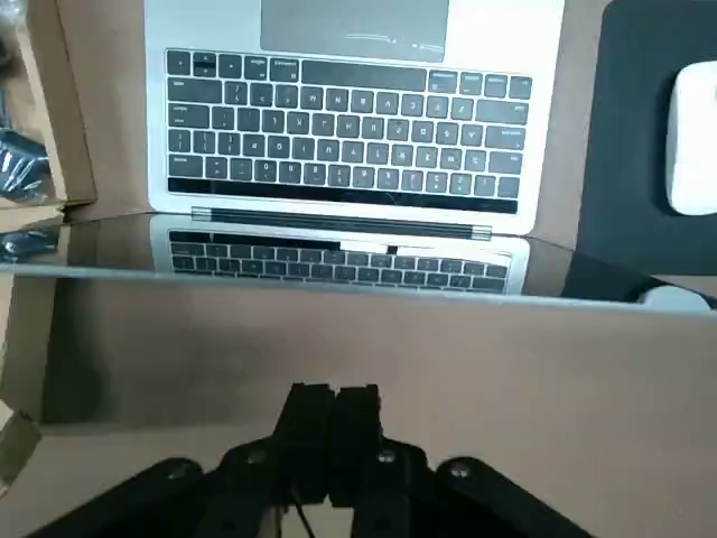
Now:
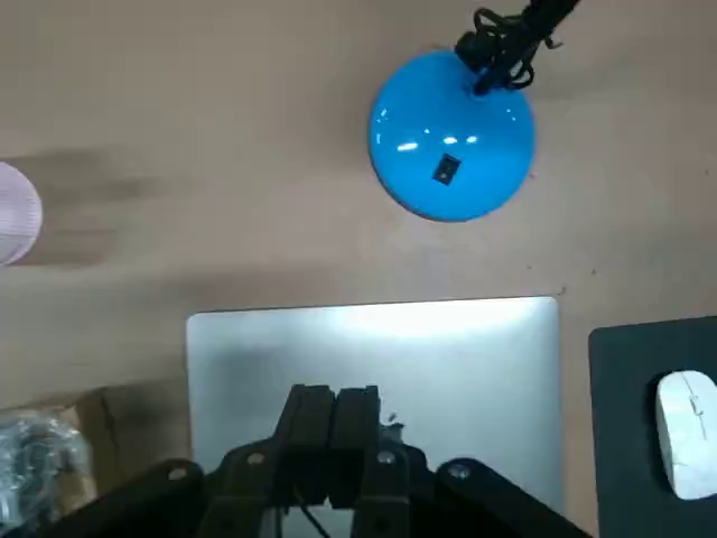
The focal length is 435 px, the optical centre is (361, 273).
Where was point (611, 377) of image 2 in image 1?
[622, 64]
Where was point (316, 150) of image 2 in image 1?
out of view
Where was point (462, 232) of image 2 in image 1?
out of view
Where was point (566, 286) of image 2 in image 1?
out of view
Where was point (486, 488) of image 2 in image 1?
on the gripper
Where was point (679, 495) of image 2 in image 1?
[675, 207]
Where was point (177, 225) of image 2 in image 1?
out of view
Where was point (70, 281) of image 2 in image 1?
out of view
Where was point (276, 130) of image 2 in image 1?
out of view
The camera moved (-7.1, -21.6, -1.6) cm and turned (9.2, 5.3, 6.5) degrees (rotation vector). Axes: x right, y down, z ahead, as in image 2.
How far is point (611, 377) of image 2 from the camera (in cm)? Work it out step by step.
In image 1: (622, 64)
Lens distortion: small
With the camera's turn undone = (622, 64) rotated by (-9.2, -5.3, -6.5) degrees = (537, 129)
Parallax in y = 129 - 377 = -248 px
Pixels from centre = 129 - 273 = -144 px
Depth = (focal length * move down - pixels from centre * move ahead) / parallax = (435 * (-21.6) - (-144) * (-1.6)) / (-248) = (-9396 - 230.4) / (-248) = -9626.4 / (-248) = 38.8 cm
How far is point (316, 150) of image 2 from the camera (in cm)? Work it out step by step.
In image 1: out of view, so can't triangulate
Depth by eye: about 34.9 cm
